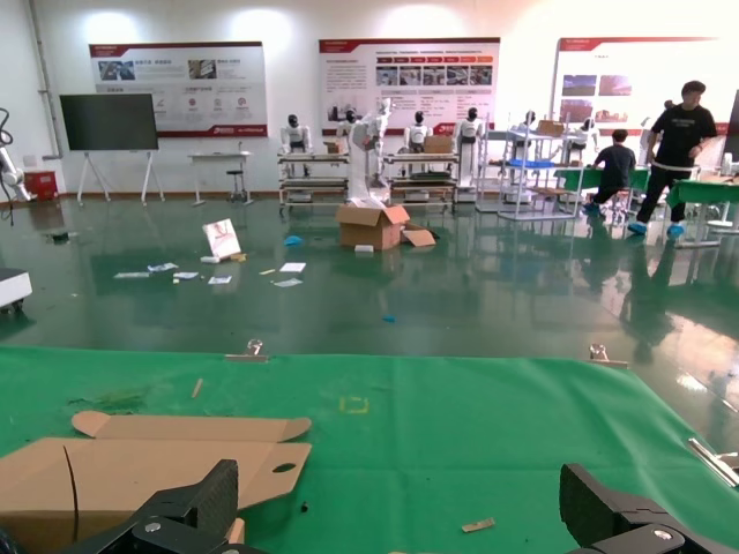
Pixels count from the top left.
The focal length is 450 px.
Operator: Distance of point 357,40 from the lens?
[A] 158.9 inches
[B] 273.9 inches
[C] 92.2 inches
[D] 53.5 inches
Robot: B
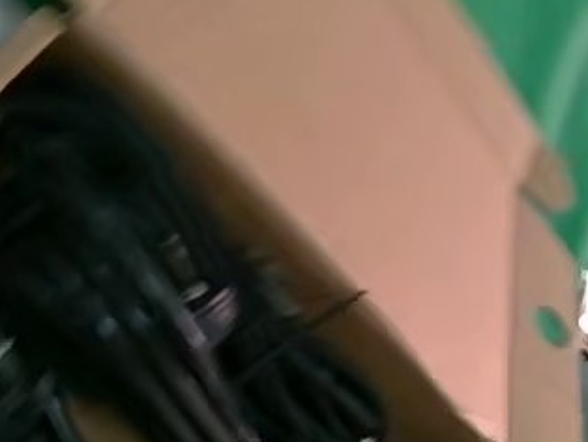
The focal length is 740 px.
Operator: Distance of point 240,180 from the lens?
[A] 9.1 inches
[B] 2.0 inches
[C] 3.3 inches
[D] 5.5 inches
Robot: A
